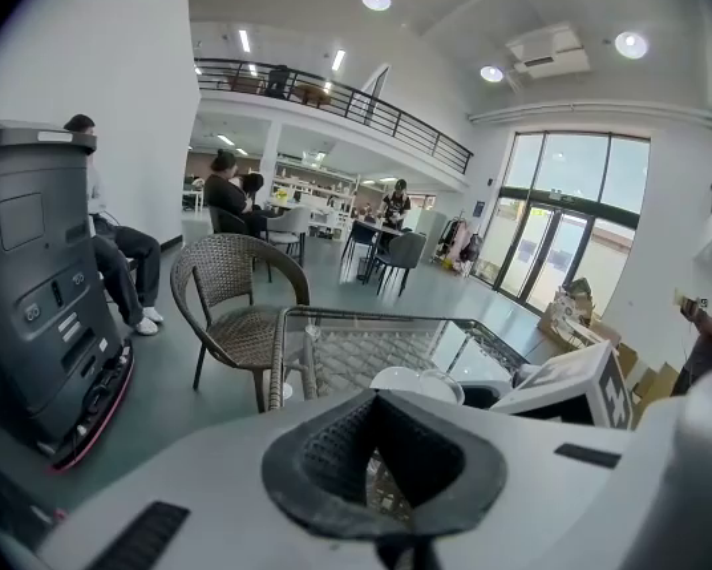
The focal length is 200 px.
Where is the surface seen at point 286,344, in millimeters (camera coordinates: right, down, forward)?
(-116, 98, 316)

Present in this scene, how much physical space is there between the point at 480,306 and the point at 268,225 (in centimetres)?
320.4

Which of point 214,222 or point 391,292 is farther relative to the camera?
point 391,292

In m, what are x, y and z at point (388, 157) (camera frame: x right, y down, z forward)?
(0.686, -2.882, 4.078)

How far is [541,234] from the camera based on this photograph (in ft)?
10.877

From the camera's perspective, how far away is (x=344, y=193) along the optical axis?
14.127ft

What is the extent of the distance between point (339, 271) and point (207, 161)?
605.8 cm

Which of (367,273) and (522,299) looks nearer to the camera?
(367,273)

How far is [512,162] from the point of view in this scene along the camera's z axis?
379.9cm

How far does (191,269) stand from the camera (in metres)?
0.565

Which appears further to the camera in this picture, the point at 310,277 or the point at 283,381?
the point at 310,277

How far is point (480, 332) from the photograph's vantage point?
536 millimetres

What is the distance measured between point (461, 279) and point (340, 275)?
3.142m

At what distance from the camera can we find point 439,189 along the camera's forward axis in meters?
5.655

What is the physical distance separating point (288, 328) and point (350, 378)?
14.0cm

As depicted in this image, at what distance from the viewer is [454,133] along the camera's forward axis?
4.347 m

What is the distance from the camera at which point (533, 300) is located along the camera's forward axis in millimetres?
3434

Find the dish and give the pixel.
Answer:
(405, 383)
